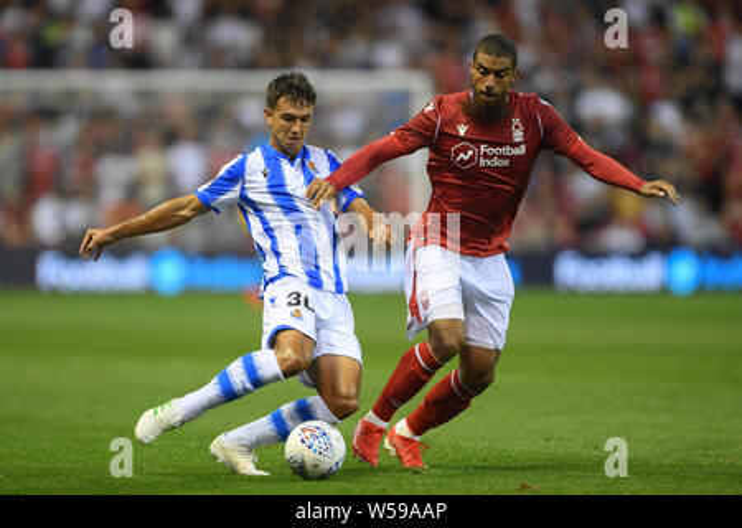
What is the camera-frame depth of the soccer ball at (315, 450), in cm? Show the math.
Opposite edges: (284, 450), (346, 450)
True size across the view ≈ 29.5 cm
Size in pixels = 346 - 284 = 62 px
Focal length ≈ 2480 px
Distance = focal length * true size / size in pixels = 2480 * 29.5 / 62 = 1180.0 cm
